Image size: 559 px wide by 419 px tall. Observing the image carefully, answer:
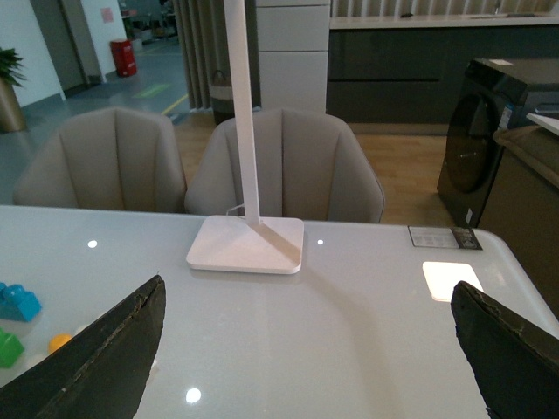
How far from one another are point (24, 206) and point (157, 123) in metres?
0.42

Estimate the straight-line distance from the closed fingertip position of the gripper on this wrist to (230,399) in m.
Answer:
0.43

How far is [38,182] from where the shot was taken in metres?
0.95

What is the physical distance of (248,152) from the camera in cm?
66.0

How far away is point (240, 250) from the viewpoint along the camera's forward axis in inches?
27.17

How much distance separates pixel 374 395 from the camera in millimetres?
459

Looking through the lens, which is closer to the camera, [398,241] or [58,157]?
[398,241]

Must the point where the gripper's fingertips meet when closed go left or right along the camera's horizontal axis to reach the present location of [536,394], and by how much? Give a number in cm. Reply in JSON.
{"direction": "right", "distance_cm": 4.5}

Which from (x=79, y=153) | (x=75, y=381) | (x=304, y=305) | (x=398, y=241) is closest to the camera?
(x=75, y=381)

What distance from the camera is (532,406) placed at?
73 mm

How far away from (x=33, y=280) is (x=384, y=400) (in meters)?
0.64

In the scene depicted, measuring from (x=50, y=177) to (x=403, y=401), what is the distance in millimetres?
1024

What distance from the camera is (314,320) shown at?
0.57 meters

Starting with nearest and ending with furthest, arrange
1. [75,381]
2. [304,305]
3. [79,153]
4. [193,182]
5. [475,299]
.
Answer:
[75,381] < [475,299] < [304,305] < [193,182] < [79,153]

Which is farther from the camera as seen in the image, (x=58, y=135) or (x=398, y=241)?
(x=58, y=135)

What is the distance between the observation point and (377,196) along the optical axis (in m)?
0.87

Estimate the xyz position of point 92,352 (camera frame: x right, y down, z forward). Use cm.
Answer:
(-3.8, 2.8, 6.9)

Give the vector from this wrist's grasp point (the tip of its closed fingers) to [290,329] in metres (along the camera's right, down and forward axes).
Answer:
(0.009, 0.162, 0.452)

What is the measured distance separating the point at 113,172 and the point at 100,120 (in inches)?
6.09

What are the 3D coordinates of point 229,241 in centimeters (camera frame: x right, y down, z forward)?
(-10.3, 5.7, 71.5)

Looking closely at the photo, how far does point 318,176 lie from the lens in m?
0.96

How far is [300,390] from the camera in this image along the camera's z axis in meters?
0.47

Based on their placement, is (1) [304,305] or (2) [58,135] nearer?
(1) [304,305]

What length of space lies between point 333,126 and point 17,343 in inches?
31.51

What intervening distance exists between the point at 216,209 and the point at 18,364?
1.692 ft

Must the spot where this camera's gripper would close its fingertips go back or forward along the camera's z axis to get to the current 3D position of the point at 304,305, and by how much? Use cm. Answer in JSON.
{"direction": "forward", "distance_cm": 49.5}

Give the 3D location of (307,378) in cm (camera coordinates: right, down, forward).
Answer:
(3.8, 23.0, 48.3)
